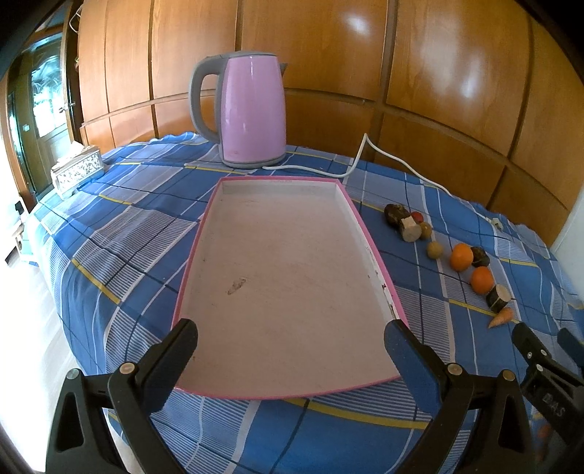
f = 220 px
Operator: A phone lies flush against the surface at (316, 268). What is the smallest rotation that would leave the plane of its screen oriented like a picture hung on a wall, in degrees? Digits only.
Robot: 89
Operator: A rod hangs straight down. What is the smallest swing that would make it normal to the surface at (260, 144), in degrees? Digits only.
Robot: 83
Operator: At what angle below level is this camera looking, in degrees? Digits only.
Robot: 40
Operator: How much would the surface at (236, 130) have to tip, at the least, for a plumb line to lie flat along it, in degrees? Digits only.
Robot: 3
